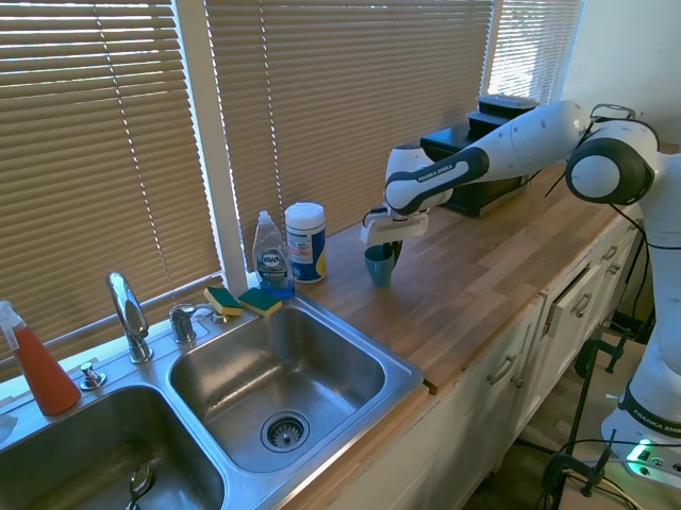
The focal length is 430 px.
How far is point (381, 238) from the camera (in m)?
1.124
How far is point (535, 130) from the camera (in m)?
0.756
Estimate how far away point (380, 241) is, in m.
1.128
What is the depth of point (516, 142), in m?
0.784
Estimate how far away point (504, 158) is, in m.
0.808
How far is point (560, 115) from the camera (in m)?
0.729
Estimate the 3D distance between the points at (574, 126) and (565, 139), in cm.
2.3
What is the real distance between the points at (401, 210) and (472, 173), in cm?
18.3
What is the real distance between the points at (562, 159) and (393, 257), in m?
0.522
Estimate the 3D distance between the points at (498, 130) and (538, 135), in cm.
8.8
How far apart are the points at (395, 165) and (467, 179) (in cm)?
23.9
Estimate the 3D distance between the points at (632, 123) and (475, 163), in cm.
25.5
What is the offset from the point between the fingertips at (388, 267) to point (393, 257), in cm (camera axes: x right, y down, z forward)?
0.9, -2.7, -2.1
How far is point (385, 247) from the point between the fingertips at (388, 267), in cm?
7.4
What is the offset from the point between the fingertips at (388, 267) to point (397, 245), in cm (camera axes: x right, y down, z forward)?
1.9, -5.9, -4.0
